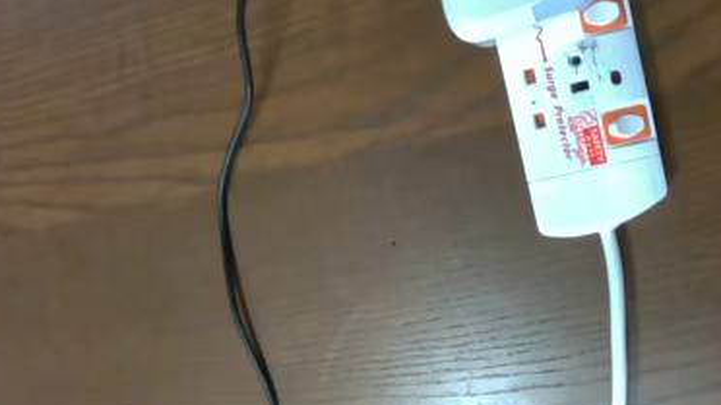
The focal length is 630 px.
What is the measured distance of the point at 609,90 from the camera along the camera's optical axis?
0.947 feet

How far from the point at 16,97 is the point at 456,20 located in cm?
34.5

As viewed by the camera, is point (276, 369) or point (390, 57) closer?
point (390, 57)

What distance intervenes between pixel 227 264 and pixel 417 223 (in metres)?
0.133

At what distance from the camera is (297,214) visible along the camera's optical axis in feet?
1.294

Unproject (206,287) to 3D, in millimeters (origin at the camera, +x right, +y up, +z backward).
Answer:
(-100, -57, -429)

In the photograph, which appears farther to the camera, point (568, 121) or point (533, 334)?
point (533, 334)

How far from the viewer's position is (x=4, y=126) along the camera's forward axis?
485 mm

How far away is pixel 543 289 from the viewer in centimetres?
33.6

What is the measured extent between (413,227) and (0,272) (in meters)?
0.333

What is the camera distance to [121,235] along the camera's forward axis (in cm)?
45.3

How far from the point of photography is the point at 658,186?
28.9cm

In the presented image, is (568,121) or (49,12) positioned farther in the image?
(49,12)

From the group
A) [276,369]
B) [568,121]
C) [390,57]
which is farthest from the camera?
[276,369]

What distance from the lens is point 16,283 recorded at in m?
0.500

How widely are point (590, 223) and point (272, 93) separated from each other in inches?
8.06

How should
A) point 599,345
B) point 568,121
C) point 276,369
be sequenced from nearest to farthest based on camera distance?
point 568,121 < point 599,345 < point 276,369

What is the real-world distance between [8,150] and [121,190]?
0.338 feet

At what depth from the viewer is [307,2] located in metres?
0.376

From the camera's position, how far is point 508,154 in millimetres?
336

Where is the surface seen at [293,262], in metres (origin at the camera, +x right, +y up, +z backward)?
(-0.040, -0.038, -0.399)

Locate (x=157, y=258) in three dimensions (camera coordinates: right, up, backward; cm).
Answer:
(-13.4, -3.8, -44.2)

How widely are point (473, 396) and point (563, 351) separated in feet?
0.198
